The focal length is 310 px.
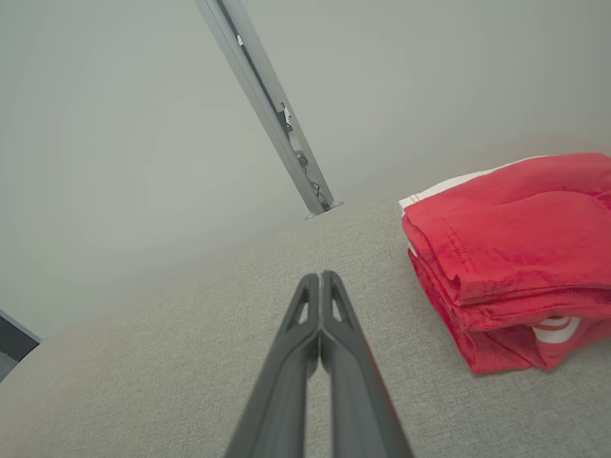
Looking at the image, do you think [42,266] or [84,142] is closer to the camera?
[84,142]

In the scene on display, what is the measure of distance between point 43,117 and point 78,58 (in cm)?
15.9

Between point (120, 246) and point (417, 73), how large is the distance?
84.6 cm

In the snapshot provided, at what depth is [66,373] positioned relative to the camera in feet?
1.48

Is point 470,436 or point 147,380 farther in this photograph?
point 147,380

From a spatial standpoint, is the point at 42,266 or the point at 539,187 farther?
the point at 42,266

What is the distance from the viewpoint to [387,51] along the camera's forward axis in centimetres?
65.7

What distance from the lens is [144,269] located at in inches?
35.05

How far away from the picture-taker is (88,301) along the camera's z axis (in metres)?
0.94

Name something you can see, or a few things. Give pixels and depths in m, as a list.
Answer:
- garment [553, 254]: 0.174 m

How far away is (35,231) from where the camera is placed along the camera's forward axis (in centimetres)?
82.4

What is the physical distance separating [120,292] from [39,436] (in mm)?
620

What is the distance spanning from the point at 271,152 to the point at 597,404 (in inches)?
27.77

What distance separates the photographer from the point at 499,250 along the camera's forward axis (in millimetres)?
188

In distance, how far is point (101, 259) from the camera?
0.87 metres

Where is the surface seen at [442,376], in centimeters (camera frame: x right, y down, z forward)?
(9.4, 10.2, 20.6)

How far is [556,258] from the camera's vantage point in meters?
0.17

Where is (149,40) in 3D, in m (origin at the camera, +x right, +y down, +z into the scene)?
(-0.308, -0.371, 0.644)
